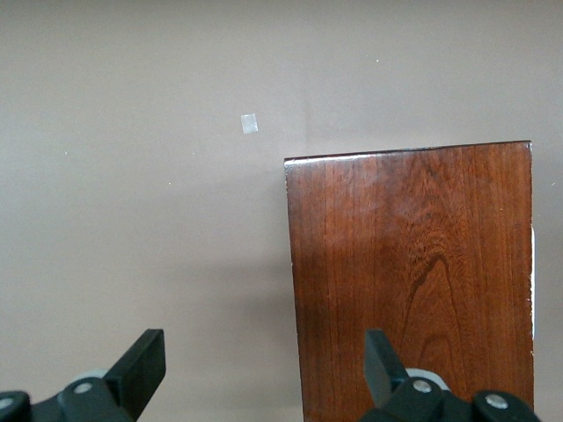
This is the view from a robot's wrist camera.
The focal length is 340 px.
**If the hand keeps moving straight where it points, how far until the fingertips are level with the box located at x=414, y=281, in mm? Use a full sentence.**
For the fingertips to be even with the box located at x=414, y=281, the arm must advance 198 millimeters.

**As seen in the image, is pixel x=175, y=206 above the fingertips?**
Yes.

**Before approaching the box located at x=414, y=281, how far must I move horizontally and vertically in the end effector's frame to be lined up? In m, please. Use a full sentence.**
Aligning the claw with the box located at x=414, y=281 in the end effector's frame takes 0.150 meters right and 0.027 meters down.

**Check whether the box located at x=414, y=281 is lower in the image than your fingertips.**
No.

